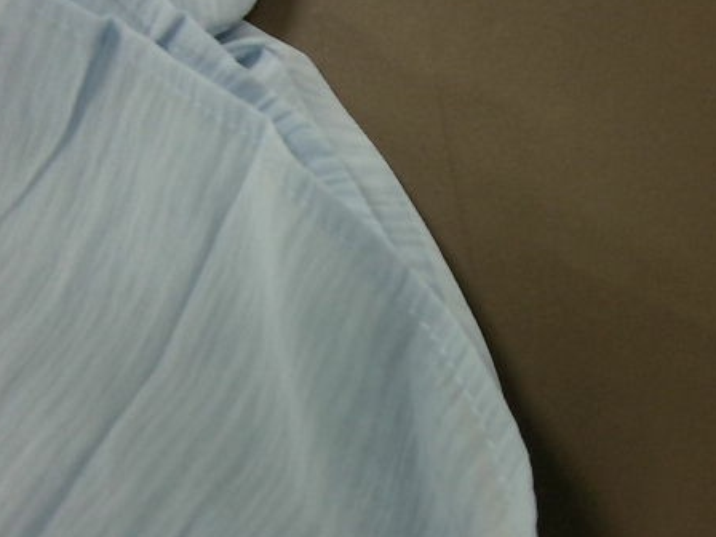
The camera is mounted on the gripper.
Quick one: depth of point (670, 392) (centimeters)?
Around 16.3 centimetres.
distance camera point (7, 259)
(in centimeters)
Around 20.2 centimetres.
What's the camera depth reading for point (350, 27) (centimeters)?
Around 18.7 centimetres.
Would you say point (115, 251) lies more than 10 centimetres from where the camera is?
Yes.
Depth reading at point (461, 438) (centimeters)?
Around 15.8 centimetres.
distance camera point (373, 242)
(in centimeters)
Around 17.2 centimetres.
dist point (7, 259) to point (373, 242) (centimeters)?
Around 10.0 centimetres.
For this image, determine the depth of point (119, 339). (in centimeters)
Around 19.2 centimetres.
